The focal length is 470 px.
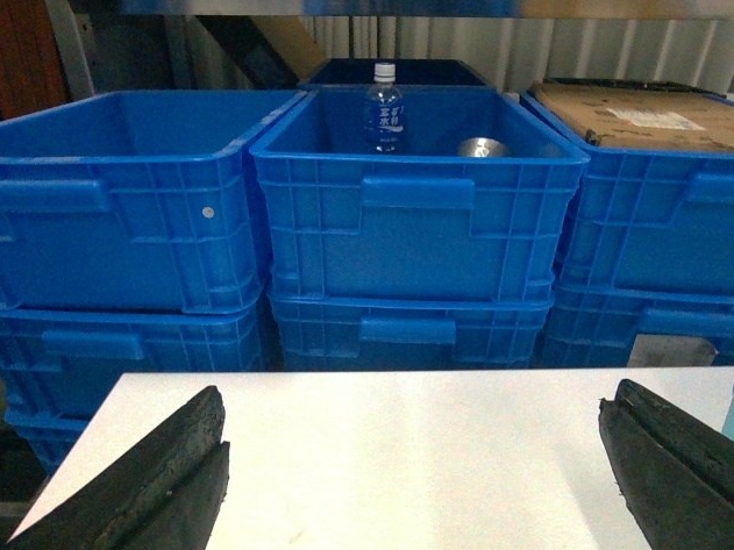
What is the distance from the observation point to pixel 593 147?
1.509ft

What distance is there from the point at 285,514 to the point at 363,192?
0.886ft

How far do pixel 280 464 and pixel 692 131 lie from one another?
23.59 inches

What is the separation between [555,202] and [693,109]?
0.43 meters

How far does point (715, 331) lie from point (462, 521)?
38.8 centimetres

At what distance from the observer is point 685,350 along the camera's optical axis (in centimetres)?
54.9

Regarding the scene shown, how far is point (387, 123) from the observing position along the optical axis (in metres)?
0.71

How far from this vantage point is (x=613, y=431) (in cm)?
10.0

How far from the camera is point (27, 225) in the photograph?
43.2 cm

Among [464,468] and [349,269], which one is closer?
[464,468]

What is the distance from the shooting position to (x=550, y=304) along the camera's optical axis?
492 mm

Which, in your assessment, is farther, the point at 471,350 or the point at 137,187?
the point at 471,350

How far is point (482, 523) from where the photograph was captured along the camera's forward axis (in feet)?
1.10

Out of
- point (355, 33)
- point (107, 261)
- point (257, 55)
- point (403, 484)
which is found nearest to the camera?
point (403, 484)

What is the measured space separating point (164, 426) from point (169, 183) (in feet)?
1.19

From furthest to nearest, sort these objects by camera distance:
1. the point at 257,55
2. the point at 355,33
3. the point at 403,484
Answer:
1. the point at 355,33
2. the point at 257,55
3. the point at 403,484

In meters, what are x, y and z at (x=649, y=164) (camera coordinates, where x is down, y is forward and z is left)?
(-0.107, 0.449, -0.273)

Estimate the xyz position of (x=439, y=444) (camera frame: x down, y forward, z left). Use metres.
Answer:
(0.146, 0.398, -0.062)

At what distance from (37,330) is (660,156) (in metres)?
0.65

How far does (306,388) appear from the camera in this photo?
1.503 ft

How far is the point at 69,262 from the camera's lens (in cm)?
45.3

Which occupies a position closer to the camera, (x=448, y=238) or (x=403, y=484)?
(x=403, y=484)

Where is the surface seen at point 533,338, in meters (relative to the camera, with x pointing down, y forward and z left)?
(0.072, 0.519, -0.186)
